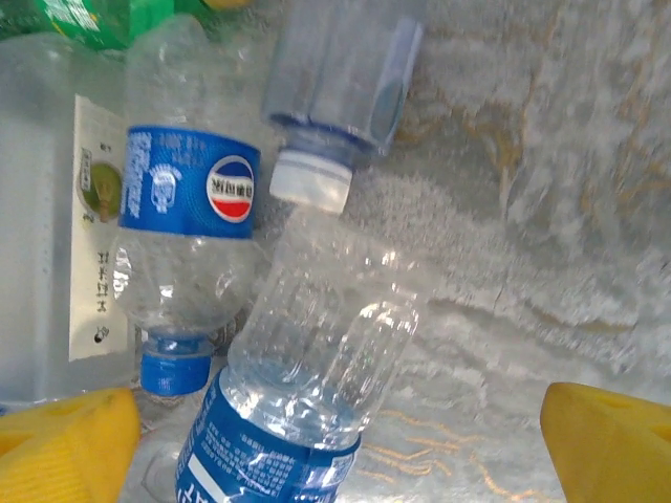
> From which side should air be blown at the bottle seen at [178, 278] to move it away from the photo's middle, left or right?
Right.
> Suppose you trimmed away the right half of the picture. Would most of the bottle seen at [178, 278] remain?
Yes.
